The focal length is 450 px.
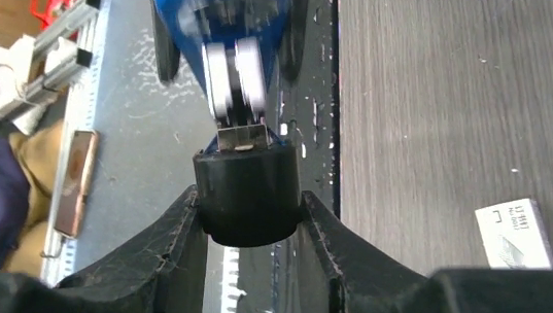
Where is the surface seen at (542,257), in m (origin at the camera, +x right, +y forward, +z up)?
(0.142, 0.242, -0.054)

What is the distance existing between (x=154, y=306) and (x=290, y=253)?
1.019 feet

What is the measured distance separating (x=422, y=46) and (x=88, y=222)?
0.525m

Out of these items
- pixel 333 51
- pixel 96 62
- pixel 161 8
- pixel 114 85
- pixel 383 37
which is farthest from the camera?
pixel 96 62

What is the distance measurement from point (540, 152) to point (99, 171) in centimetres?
56.6

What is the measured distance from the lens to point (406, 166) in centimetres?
32.5

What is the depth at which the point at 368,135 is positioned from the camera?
35.2 cm

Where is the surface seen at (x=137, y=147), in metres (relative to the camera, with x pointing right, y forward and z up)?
(-0.185, 0.587, 0.012)

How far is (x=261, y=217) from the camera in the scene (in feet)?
0.389

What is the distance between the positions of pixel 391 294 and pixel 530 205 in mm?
223

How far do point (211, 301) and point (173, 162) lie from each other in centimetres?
17.2

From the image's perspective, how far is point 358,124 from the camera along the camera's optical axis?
0.359 meters

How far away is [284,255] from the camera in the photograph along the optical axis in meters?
0.382

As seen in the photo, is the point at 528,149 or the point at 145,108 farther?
the point at 145,108

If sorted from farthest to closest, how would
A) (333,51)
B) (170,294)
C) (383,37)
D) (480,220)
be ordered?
(333,51), (383,37), (480,220), (170,294)

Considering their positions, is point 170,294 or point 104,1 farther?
point 104,1

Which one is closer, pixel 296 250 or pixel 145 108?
pixel 296 250

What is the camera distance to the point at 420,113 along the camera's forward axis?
0.325 m

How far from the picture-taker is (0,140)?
1026 mm

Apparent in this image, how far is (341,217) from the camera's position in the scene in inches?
13.90

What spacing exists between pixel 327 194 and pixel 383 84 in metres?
0.098

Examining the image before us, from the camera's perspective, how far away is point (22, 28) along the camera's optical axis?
3.018 meters

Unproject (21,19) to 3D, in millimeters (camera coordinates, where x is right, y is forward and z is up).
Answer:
(-1785, 3010, 960)
